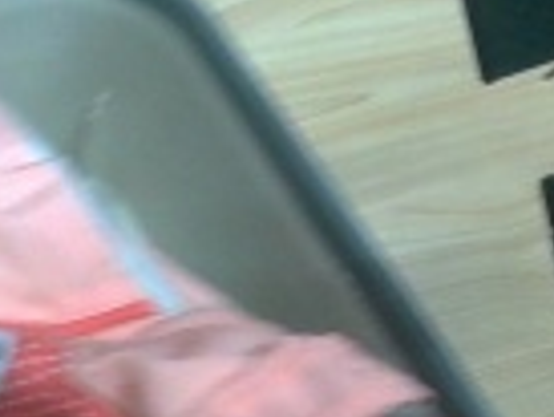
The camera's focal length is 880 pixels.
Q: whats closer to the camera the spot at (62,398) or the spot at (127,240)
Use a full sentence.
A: Depth-wise, of the spot at (62,398) and the spot at (127,240), the nearer is the spot at (62,398).
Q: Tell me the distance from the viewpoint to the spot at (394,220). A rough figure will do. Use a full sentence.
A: The camera sees the spot at (394,220) at a depth of 35 centimetres.
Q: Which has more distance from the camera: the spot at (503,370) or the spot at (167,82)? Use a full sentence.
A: Comparing how far the spot at (167,82) and the spot at (503,370) are from the camera, the farther is the spot at (503,370).
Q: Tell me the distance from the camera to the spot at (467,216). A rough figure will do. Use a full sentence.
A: Looking through the camera, the spot at (467,216) is about 36 centimetres away.
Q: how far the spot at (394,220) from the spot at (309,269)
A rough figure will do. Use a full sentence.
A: Taking depth into account, the spot at (394,220) and the spot at (309,269) are 13 centimetres apart.
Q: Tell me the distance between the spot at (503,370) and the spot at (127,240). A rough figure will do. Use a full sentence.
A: From the spot at (503,370) to the spot at (127,240) it is 19 centimetres.
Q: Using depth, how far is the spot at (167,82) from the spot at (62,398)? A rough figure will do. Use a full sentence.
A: The distance from the spot at (167,82) to the spot at (62,398) is 15 centimetres.
